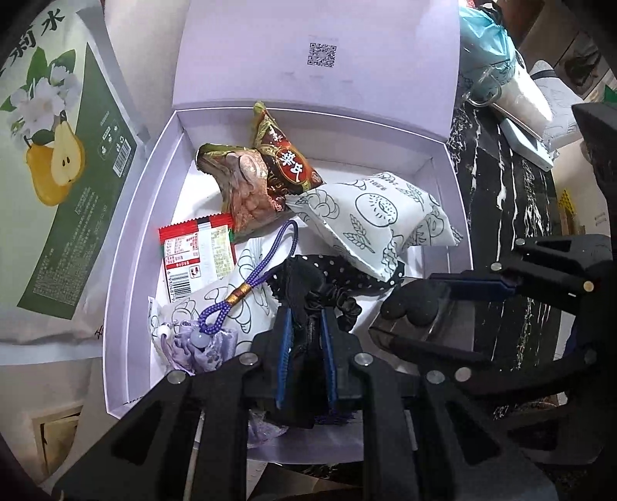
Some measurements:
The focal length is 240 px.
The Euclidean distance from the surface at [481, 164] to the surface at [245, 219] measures 34.4 cm.
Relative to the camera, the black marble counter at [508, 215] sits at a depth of 25.0 cm.
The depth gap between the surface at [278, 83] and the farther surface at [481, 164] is 11.6 cm.
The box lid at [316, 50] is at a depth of 14.0 cm.
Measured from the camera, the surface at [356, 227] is 14.3 cm away.
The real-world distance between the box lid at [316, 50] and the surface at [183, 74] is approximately 11.6 cm.
